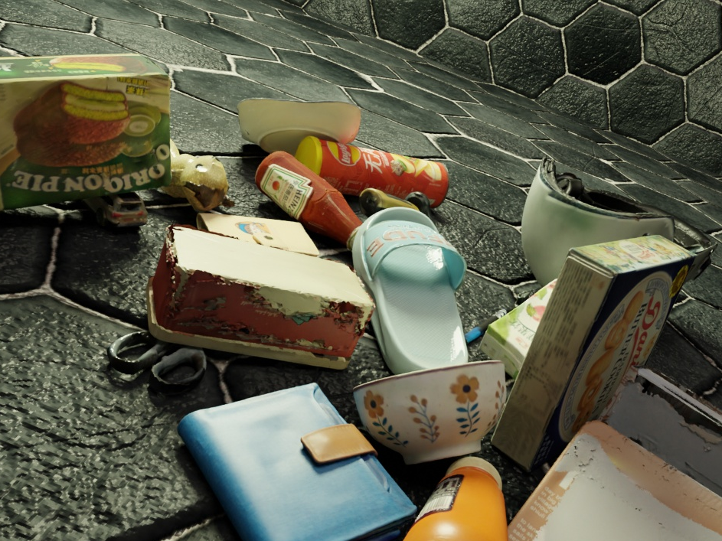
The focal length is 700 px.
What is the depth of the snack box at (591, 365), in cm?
60.1
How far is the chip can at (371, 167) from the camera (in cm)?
98.1
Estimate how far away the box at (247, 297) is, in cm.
57.3
